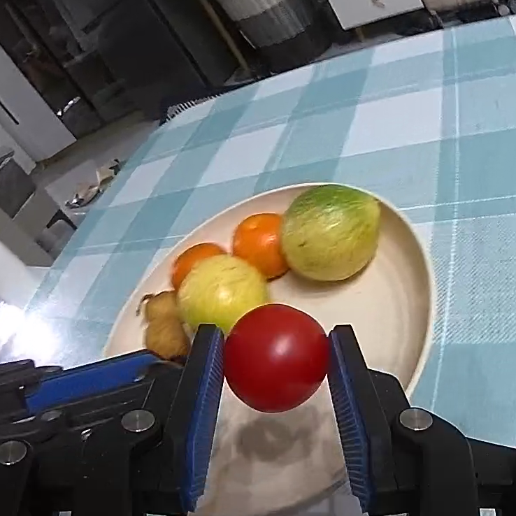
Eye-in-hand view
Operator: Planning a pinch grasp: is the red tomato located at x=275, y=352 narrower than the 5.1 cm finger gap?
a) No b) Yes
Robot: b
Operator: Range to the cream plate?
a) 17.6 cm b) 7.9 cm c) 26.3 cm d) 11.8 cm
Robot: a
